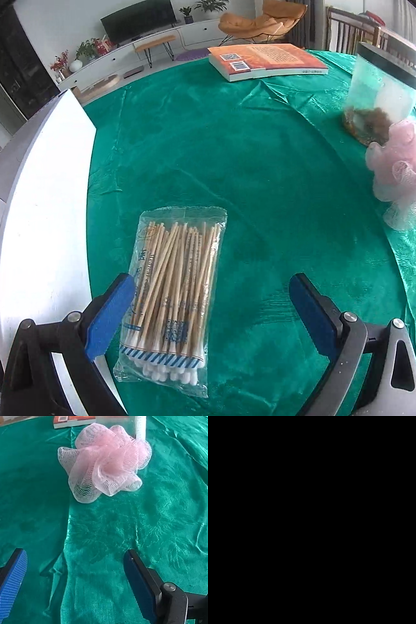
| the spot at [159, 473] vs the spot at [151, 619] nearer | the spot at [151, 619] |
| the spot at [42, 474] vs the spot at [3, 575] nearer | the spot at [3, 575] |
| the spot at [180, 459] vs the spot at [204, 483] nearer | the spot at [204, 483] |
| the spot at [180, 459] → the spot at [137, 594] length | 26 centimeters |
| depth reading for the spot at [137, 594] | 9 centimeters |
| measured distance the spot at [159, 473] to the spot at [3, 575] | 24 centimeters |
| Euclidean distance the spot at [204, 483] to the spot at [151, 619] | 23 centimeters |
